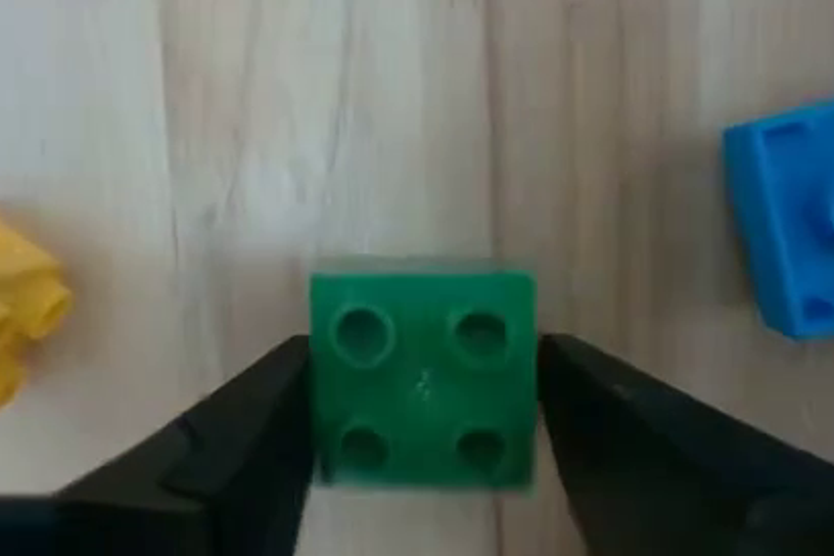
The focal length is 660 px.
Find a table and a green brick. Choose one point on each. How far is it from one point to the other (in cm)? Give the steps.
Table: at (27, 82), depth ~ 11.4 cm
Green brick: at (422, 379), depth ~ 9.1 cm
Gap across the image ~ 8.2 cm
Depth gap = 11.4 - 9.1 = 2.3 cm
Total distance = sqrt(gap across the image**2 + depth gap**2) = sqrt(8.2**2 + 2.3**2) = 8.5 cm
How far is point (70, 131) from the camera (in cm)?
11.4
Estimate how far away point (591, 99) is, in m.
0.106
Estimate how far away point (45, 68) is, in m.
0.113
